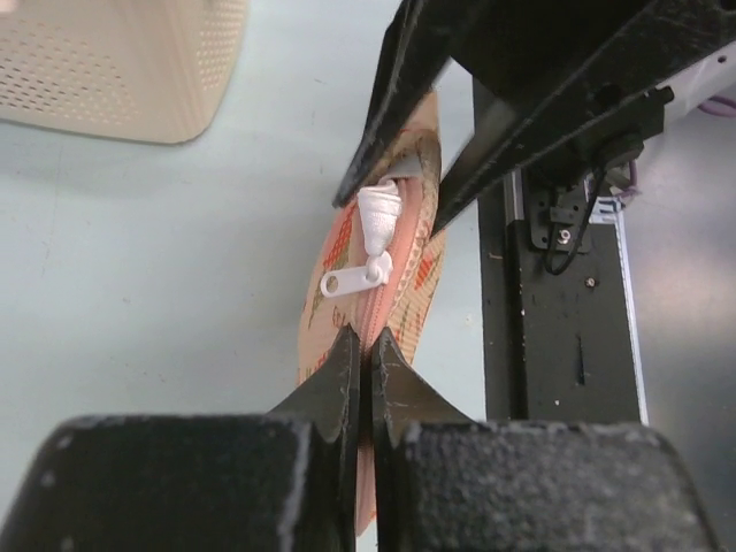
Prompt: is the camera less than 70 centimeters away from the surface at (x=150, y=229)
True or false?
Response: True

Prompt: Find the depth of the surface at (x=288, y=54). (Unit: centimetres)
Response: About 47.3 centimeters

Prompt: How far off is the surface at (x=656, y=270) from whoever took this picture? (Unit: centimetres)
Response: About 48.3 centimeters

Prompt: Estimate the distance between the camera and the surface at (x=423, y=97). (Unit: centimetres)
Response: About 13.6 centimeters

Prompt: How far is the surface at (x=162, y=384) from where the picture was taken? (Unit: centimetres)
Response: About 37.1 centimeters

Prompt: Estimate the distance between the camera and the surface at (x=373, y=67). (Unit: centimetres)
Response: About 48.8 centimeters

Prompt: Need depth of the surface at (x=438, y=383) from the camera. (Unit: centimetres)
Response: About 41.1 centimeters

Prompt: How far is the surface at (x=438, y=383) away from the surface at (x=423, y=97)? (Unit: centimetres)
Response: About 31.7 centimeters

